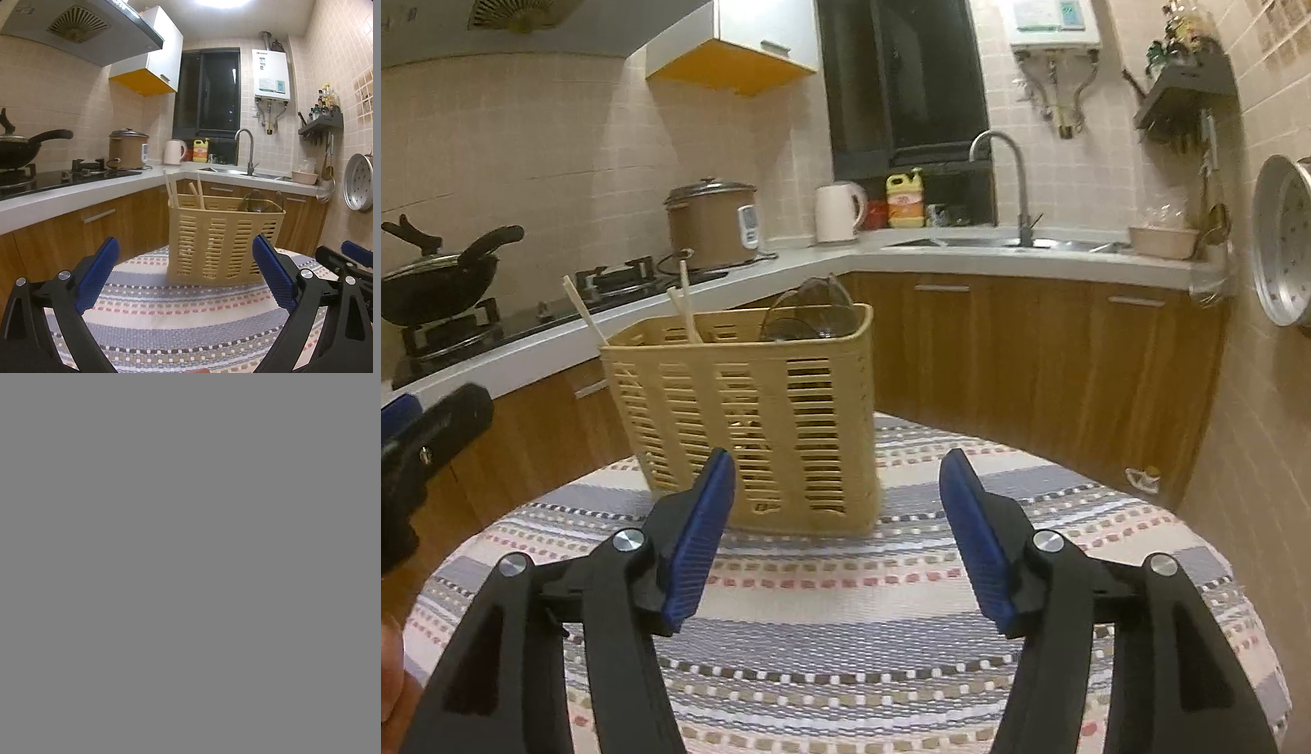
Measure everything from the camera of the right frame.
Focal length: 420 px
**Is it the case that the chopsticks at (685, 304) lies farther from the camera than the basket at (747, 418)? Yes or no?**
Yes

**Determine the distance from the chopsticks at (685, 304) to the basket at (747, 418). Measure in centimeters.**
11.5 cm

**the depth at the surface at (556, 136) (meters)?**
0.830 m

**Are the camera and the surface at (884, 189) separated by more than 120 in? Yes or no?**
No

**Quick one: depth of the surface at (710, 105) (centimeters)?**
128.2 cm

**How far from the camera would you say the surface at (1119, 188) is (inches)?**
45.1 in

